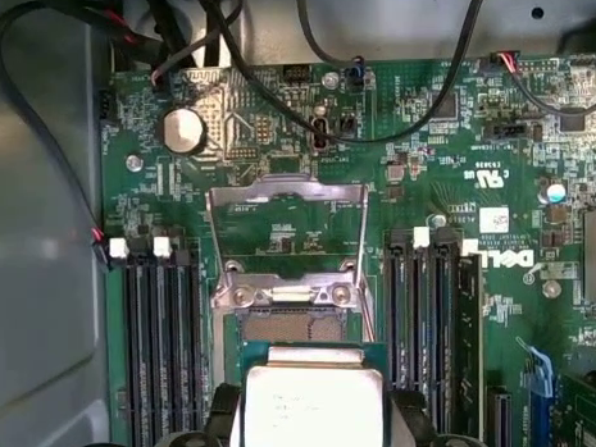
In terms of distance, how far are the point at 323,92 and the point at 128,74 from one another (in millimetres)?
94

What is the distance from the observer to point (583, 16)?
25.4cm

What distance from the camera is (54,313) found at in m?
0.194

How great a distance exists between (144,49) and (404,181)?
0.128 meters

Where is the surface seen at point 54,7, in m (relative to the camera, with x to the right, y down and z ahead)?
(-0.080, -0.071, 0.165)

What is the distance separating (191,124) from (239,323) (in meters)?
0.096

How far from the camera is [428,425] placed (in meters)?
0.119

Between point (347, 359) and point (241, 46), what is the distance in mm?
174

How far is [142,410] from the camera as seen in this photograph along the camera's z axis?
0.238m

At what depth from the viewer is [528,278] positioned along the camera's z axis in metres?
0.238

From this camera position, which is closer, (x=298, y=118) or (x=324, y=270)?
(x=298, y=118)

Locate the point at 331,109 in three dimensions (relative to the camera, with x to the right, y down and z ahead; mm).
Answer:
(15, -53, 240)

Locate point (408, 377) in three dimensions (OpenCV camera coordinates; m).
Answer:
(0.052, 0.072, 0.236)

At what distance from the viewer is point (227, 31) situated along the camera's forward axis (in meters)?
0.205

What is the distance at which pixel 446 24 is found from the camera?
0.837 feet

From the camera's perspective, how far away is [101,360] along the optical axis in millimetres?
236

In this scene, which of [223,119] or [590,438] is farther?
[223,119]

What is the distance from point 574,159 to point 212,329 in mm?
186

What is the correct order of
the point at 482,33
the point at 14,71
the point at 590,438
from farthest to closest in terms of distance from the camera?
the point at 482,33
the point at 590,438
the point at 14,71

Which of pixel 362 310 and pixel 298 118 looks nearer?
pixel 298 118

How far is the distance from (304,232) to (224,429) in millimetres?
133

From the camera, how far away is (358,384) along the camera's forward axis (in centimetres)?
13.6

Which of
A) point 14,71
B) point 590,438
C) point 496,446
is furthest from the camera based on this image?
point 496,446
